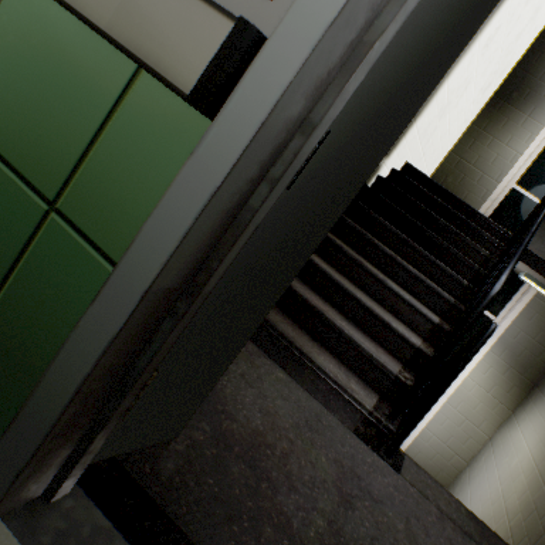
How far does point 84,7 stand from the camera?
0.96m

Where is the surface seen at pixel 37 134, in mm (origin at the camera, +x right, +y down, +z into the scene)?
(-510, -307, 1073)

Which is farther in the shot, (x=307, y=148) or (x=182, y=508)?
(x=182, y=508)

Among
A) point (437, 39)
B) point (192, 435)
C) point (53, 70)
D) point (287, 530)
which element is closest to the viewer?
point (53, 70)

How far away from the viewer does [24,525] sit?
1100 mm

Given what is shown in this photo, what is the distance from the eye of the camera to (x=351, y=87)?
0.93 metres

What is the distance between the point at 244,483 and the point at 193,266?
3.22 feet

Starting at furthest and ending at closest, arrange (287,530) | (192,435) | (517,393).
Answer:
(517,393) > (192,435) > (287,530)

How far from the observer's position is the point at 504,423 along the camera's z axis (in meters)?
6.06

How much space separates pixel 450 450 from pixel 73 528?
642 cm

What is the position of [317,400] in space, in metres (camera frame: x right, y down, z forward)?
(0.26, 0.72, 2.56)

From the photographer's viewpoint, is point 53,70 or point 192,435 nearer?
point 53,70

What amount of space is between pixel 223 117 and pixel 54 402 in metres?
0.67

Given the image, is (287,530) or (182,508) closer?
(182,508)

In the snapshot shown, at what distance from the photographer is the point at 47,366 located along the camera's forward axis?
1.05 m

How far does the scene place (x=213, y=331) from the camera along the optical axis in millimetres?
1323

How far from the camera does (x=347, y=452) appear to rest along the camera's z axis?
7.41 feet

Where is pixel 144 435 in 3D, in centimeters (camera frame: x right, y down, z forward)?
(-37, 49, 144)

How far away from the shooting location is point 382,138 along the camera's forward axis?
1273mm

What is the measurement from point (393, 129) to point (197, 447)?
1.25 m

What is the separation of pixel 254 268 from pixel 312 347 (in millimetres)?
1571

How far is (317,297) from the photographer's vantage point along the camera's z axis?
3.09 meters

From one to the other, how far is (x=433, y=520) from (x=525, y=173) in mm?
5674
